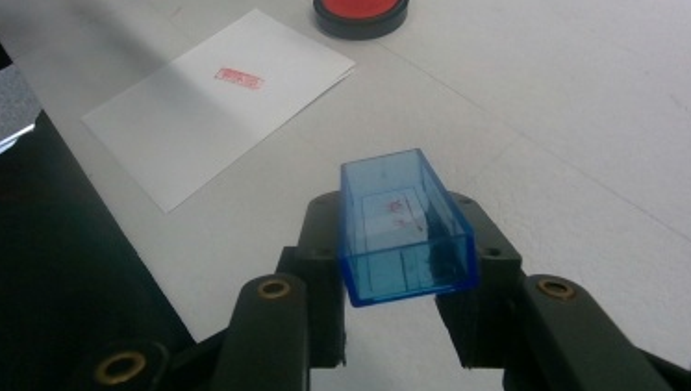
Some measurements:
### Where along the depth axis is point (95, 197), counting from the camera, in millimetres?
235 millimetres

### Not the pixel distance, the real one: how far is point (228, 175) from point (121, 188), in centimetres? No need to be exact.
6 centimetres

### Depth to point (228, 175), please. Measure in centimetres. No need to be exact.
23 centimetres

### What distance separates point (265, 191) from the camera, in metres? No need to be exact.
0.22 metres

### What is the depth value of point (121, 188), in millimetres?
231 millimetres

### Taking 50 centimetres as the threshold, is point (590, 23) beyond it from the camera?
no

